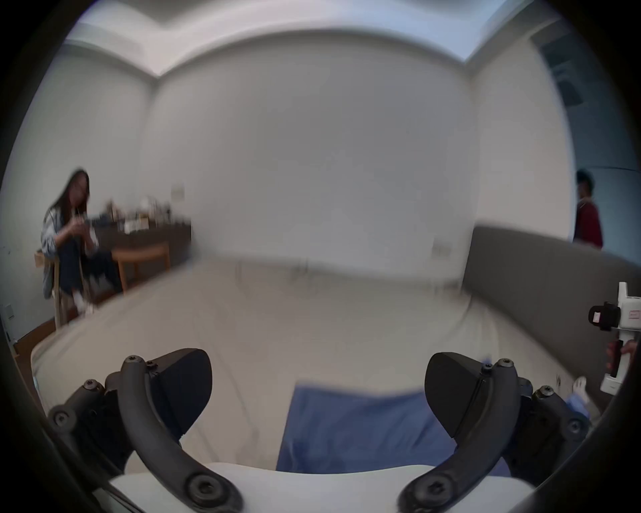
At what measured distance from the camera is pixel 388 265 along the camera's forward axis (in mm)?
1296

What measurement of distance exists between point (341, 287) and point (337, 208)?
20.88 inches

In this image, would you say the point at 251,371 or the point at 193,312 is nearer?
the point at 251,371

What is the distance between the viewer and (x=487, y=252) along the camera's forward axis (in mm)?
945

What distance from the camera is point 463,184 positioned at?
43.21 inches

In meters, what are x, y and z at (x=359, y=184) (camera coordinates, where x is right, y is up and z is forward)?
(0.258, 0.484, 1.186)

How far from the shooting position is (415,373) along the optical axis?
0.438 metres

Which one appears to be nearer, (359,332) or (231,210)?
(359,332)

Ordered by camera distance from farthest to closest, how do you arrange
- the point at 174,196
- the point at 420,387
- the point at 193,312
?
the point at 174,196 → the point at 193,312 → the point at 420,387

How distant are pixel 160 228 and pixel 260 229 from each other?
788 millimetres

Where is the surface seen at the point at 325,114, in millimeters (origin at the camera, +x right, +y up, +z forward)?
(29, 991, 1073)

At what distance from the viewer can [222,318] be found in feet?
2.105

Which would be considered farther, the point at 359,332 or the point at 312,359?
the point at 359,332

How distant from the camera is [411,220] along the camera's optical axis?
3.964 ft

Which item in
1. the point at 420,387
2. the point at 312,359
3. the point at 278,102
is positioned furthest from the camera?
the point at 278,102

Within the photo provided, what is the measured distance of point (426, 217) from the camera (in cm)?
119.3

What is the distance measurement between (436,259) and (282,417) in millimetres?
1377

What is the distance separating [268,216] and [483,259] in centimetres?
153.8

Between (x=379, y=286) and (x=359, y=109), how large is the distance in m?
1.204

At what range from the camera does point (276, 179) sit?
1.222 metres

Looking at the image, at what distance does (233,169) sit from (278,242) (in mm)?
660

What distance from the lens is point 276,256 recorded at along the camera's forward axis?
135.5 centimetres

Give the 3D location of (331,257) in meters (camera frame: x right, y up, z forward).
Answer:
(0.076, -0.002, 1.321)
